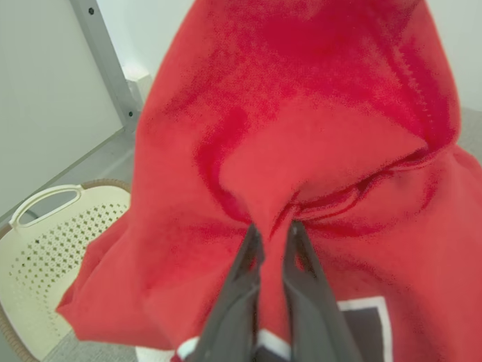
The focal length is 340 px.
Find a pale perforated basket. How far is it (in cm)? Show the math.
Position in the image: (32, 253)
Opposite edges: (4, 335), (76, 185)
Size in pixels = √((76 - 4)² + (335 - 185)²) = 166 px
Physical size ≈ 24.8 cm
Distance = focal length · physical size / size in pixels = 340 · 24.8 / 166 = 50.8 cm
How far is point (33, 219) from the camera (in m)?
0.566
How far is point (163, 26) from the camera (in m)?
0.628
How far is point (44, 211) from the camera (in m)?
0.582
